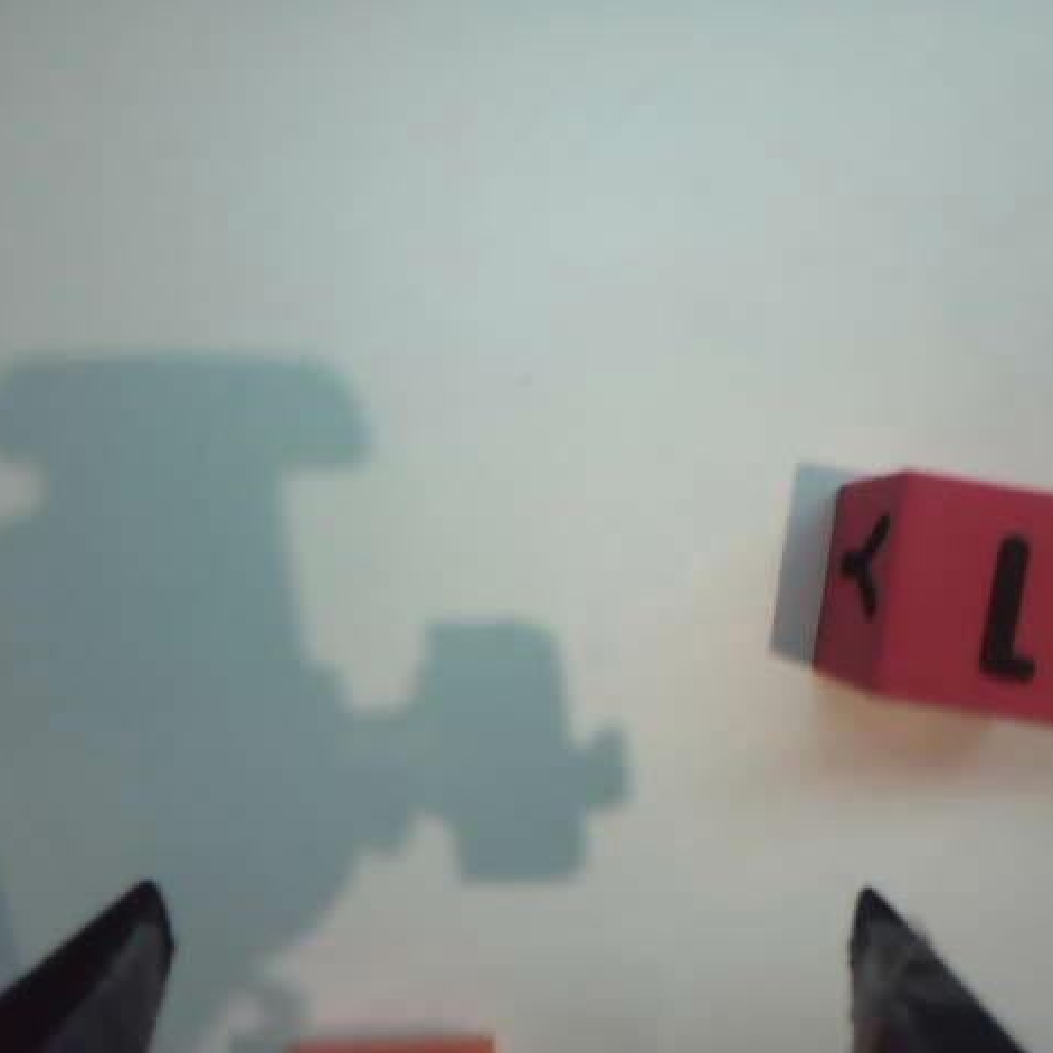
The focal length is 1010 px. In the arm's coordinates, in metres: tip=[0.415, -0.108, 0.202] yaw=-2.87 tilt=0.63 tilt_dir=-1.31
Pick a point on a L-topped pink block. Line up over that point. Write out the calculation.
L-topped pink block: pixel (966, 600)
Going straight down, the gripper lands at: (557, 749)
Error right in the image ≈ 0.086 m
Error up in the image ≈ 0.037 m
Image right, in the arm's axes = (cos(yaw), sin(yaw)) = (cos(-2.87), sin(-2.87)) = (-0.963, -0.268)
Image up, in the arm's axes = (-sin(yaw), cos(yaw)) = (0.268, -0.963)
Move = error right · image right + error up · image up = 0.086 · (-0.963, -0.268) + 0.037 · (0.268, -0.963) = (-0.073, -0.059) m
New position = tip + move = (0.415, -0.108) + (-0.073, -0.059) = (0.342, -0.167) m
Length of the move = √((-0.073)² + (-0.059)²) = 0.094 m
Lined up to begin with (within 0.02 m)? 0.094 ≥ 0.02, so no
